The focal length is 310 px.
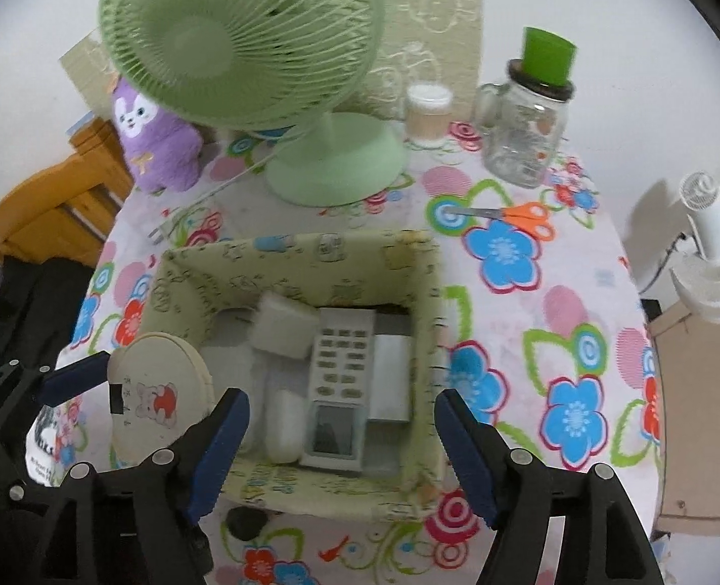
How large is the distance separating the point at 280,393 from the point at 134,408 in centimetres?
9.9

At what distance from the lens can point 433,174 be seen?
13.35 inches

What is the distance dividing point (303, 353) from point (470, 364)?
0.443ft

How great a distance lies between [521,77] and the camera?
216 millimetres

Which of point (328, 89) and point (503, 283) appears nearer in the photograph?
point (328, 89)

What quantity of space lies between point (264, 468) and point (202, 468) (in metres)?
0.127

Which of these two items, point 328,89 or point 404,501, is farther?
point 328,89

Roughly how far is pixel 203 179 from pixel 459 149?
0.352 meters

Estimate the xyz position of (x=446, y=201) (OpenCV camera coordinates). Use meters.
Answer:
(0.094, -0.098, 0.318)

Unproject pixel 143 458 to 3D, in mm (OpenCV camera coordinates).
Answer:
(-112, 85, 116)

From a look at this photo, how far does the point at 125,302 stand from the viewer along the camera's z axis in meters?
0.303

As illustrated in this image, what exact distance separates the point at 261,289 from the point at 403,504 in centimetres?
17.6

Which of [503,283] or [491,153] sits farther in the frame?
[491,153]

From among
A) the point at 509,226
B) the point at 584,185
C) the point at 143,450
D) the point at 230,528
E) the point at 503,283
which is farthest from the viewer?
the point at 584,185

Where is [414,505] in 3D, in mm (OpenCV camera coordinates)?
(27, 97, 117)

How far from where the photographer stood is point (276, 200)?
34.2 centimetres

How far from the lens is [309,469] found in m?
0.189

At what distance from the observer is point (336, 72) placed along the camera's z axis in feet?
0.564

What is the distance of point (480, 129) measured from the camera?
1.056 ft

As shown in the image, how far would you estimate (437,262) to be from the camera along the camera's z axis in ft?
0.569

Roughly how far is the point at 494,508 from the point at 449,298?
21.9 cm

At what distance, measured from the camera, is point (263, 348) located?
218mm

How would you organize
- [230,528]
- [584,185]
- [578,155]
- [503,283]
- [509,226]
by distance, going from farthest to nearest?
[578,155], [584,185], [509,226], [503,283], [230,528]
